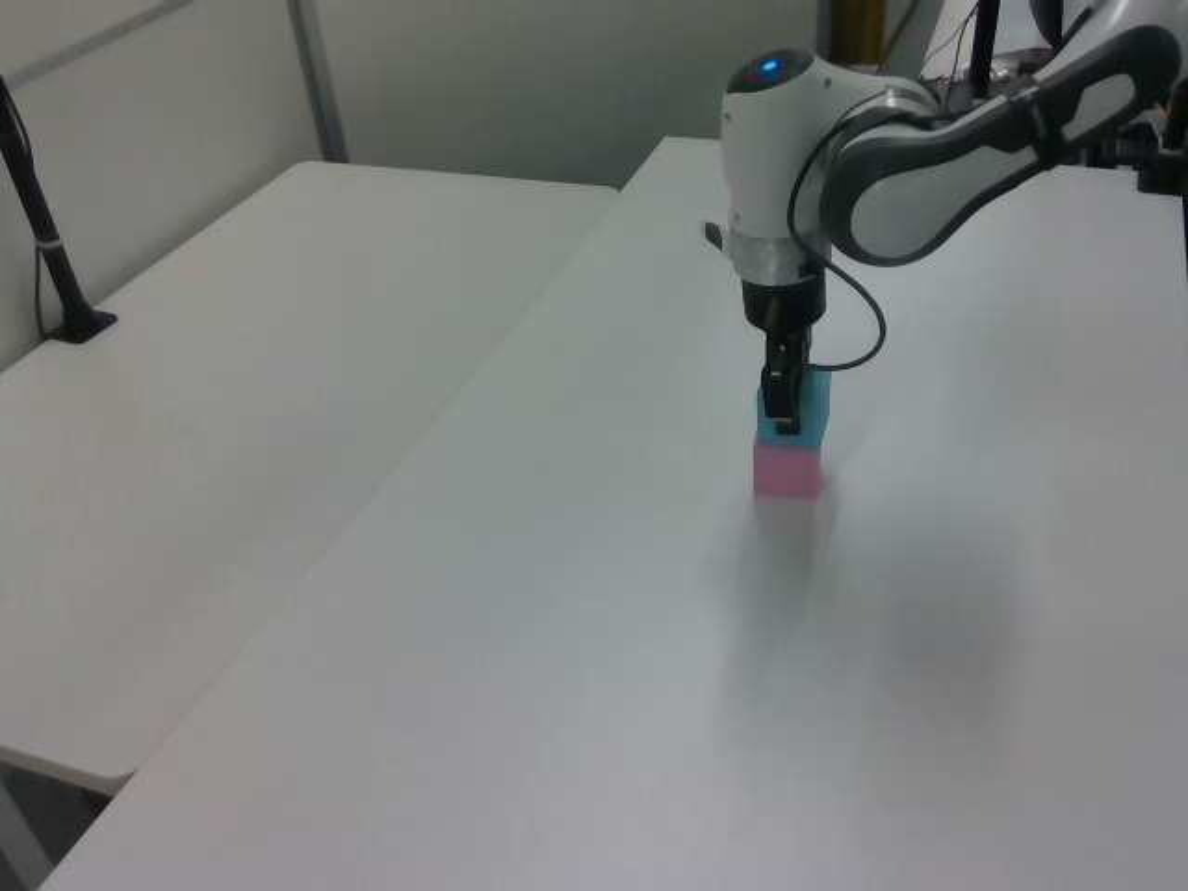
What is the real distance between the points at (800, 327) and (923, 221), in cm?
20.0
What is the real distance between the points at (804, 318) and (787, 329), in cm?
1.8
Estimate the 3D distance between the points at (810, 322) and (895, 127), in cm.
21.2
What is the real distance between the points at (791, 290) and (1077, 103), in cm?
28.0
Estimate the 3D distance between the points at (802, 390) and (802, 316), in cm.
14.3
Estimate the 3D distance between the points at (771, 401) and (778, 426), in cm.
6.0
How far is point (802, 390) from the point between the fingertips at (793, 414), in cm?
2.9
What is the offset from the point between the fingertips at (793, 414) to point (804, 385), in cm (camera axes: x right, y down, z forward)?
1.2, -3.0, 0.7
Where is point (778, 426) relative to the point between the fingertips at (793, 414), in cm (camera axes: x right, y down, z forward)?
-2.0, 1.2, -3.0
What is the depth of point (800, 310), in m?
0.998
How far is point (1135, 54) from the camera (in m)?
0.764
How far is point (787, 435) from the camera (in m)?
1.085
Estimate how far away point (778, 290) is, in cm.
100.9
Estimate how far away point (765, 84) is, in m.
0.874
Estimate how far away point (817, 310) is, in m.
1.008
